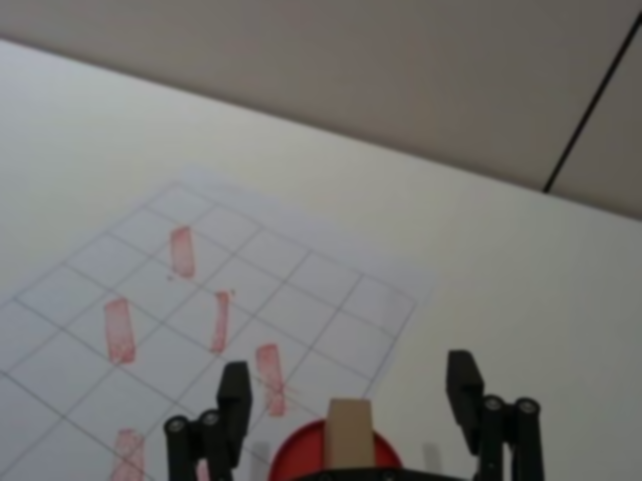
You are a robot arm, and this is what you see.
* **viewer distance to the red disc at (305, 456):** 9.0 in
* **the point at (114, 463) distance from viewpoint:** 8.9 in
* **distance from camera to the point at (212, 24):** 16.6 in
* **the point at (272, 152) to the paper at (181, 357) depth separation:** 5.5 in
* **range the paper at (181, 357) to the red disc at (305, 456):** 3.5 in
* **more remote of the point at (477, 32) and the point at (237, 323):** the point at (477, 32)
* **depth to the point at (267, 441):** 9.5 in
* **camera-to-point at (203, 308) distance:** 11.5 in
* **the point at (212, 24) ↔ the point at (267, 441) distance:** 13.8 in
